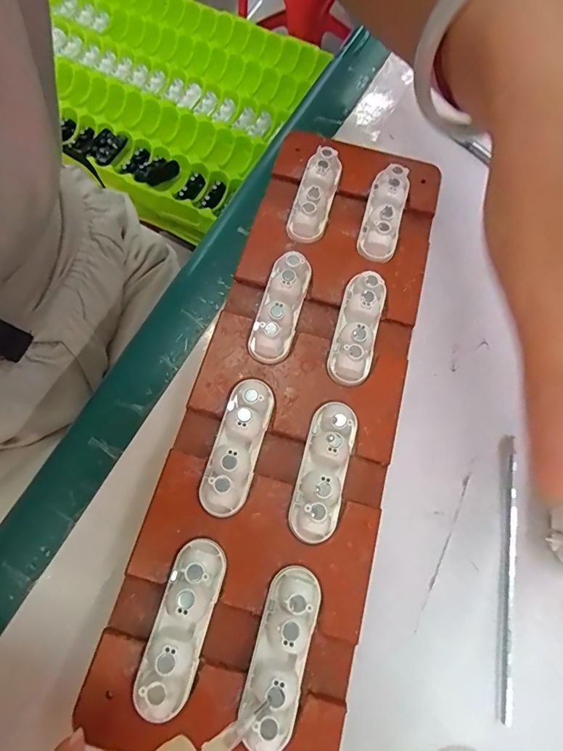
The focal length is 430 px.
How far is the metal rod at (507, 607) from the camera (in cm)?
19.8
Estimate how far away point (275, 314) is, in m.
0.21
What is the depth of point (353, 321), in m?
0.20
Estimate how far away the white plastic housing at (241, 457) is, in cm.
18.9
